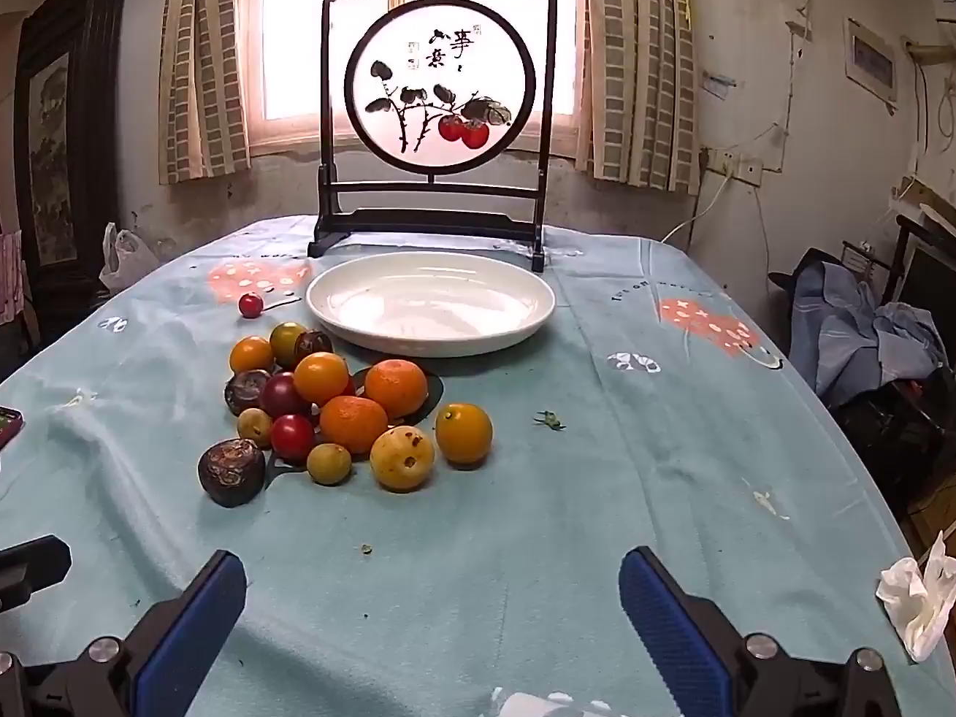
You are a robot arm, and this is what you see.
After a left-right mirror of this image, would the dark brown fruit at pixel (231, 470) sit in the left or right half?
Right

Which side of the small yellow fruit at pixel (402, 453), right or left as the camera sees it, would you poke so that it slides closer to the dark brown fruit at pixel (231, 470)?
Right

